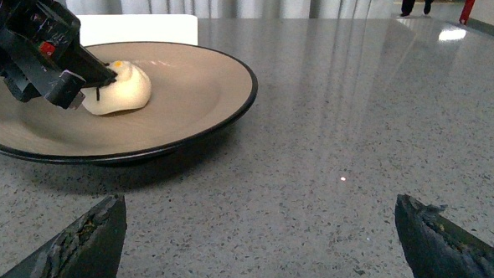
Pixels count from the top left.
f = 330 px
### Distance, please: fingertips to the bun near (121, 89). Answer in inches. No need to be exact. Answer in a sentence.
The gap between the jaw tips and the bun near (121, 89) is about 8 inches.

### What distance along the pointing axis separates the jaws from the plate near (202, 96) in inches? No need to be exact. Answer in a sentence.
Ignoring sideways offset, the plate near (202, 96) is ahead of the fingertips along the tool axis by 8 inches.

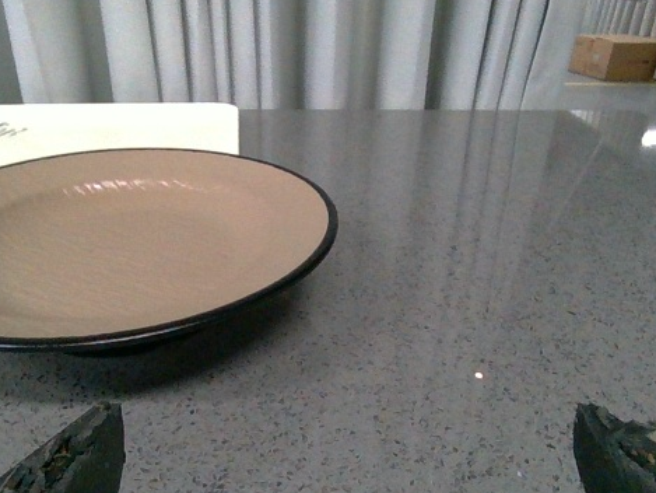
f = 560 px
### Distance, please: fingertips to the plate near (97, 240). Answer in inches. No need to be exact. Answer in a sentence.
The gap between the jaw tips and the plate near (97, 240) is about 10 inches.

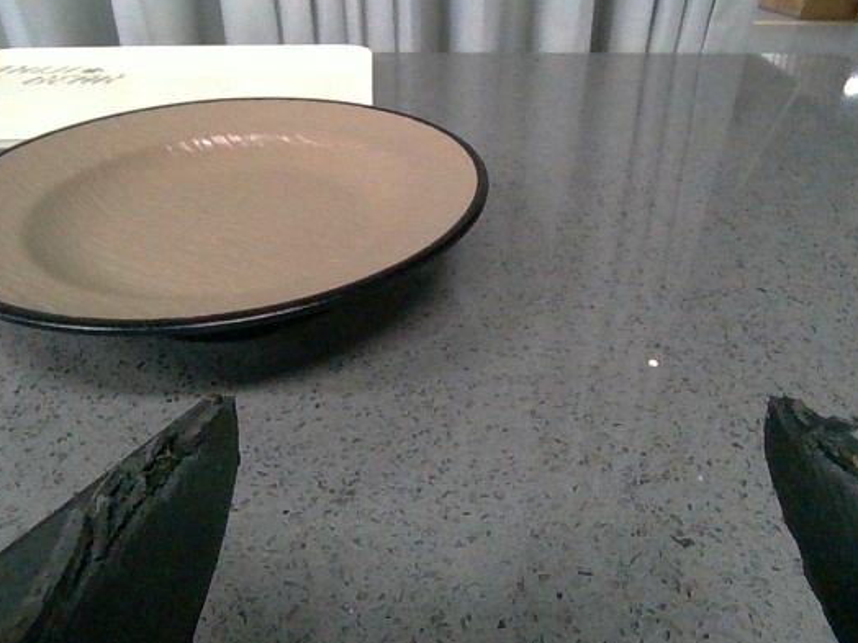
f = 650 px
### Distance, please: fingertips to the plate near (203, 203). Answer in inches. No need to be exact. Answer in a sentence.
The gap between the jaw tips and the plate near (203, 203) is about 10 inches.

